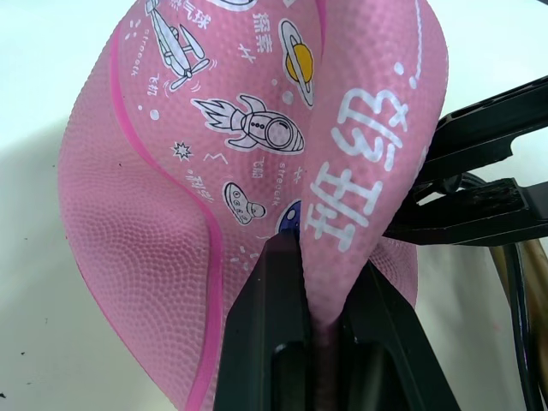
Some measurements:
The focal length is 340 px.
Operator: From the viewpoint of this shot, is the spot at 322,367 under 30mm away?
[1] Yes [2] No
Robot: [2] No
Operator: how far away is the spot at 20,289 from the spot at 166,219
[1] 35mm [2] 189mm [3] 61mm [4] 107mm
Robot: [4] 107mm
Operator: From this vantage point, how far off is the spot at 134,298?
[1] 381mm [2] 197mm [3] 102mm [4] 734mm
Robot: [3] 102mm
Operator: Compute the depth of the spot at 432,126 in camera coordinates.
[1] 61mm [2] 31mm
Robot: [1] 61mm
Operator: Need depth of the spot at 323,265 from the camera.
[1] 27mm [2] 59mm
Robot: [2] 59mm
Operator: which one is more distant the spot at 192,386 or the spot at 20,289
[1] the spot at 192,386 [2] the spot at 20,289
Robot: [2] the spot at 20,289
Operator: Estimate the camera's range to the spot at 166,219.
[1] 112mm [2] 621mm [3] 351mm [4] 198mm
Robot: [1] 112mm
